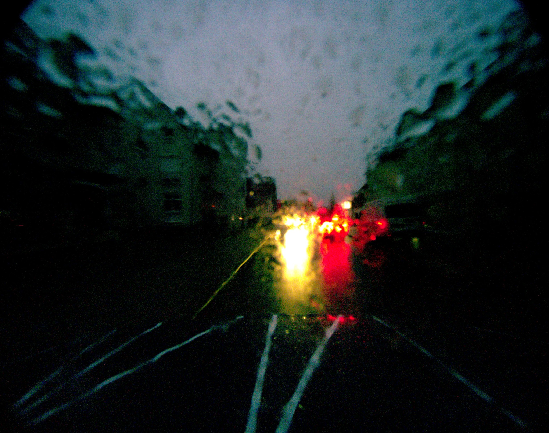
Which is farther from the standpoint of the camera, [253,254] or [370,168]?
[370,168]

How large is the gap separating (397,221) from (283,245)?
617 centimetres

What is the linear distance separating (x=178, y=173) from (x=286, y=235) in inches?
424

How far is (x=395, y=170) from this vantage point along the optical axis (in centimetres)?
1864

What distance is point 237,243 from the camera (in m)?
12.3

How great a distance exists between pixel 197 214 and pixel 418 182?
1801 centimetres

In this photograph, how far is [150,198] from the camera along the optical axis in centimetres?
1689

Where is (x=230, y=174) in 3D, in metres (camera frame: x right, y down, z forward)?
(-4.60, -4.49, 19.74)

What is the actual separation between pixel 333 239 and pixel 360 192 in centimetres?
5387

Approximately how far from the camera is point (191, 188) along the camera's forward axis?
54.3 feet

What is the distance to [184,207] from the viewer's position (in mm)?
16665

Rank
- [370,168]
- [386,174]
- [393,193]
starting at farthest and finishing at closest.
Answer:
[370,168], [386,174], [393,193]

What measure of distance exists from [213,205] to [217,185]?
2023mm

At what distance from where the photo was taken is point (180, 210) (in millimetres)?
16757

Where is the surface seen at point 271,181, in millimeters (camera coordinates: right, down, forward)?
(-724, -6701, 34529)

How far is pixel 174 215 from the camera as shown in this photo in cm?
1684

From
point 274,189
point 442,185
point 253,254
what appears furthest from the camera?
point 274,189

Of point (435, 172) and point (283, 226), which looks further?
point (283, 226)

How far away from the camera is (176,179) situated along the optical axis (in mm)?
16660

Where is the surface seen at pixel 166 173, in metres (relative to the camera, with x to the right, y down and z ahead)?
(-9.37, -3.84, 16.49)

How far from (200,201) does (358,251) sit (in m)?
13.9

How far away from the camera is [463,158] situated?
34.8 ft

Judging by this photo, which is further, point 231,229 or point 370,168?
point 370,168
